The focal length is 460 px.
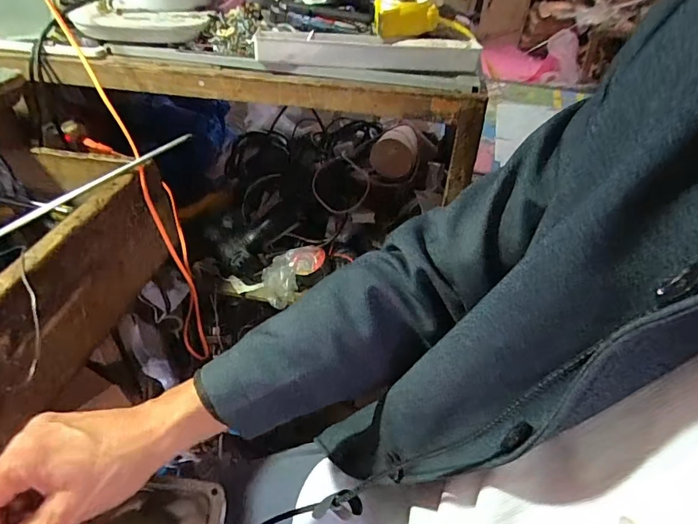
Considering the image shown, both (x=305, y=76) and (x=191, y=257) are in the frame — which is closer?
(x=305, y=76)

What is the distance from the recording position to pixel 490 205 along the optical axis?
0.311m

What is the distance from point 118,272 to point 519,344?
42.2 centimetres

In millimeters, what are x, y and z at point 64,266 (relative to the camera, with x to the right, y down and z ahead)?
(-261, 4, 419)

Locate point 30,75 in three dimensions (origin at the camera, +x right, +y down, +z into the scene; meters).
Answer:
(-0.412, -0.241, 0.592)

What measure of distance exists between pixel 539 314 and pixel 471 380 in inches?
2.70

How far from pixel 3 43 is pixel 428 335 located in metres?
0.649

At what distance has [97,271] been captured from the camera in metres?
0.464

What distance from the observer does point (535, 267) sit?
238mm

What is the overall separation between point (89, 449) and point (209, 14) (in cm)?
56.3

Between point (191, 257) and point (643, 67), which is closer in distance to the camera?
point (643, 67)

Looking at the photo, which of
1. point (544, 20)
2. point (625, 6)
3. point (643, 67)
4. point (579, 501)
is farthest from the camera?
point (544, 20)

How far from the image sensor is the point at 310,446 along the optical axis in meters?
0.559

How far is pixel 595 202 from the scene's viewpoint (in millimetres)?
223

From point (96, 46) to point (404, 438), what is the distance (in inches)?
23.32

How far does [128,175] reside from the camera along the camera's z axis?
0.497 metres

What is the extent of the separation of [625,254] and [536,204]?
79mm

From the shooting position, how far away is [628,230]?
21.3 cm

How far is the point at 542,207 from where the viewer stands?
28.3cm

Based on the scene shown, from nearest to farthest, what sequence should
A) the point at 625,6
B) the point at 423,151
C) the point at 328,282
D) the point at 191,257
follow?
1. the point at 328,282
2. the point at 191,257
3. the point at 423,151
4. the point at 625,6

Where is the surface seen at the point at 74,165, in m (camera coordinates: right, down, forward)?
(-0.327, -0.114, 0.545)

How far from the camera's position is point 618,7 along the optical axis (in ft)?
6.494

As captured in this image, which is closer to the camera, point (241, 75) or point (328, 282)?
point (328, 282)
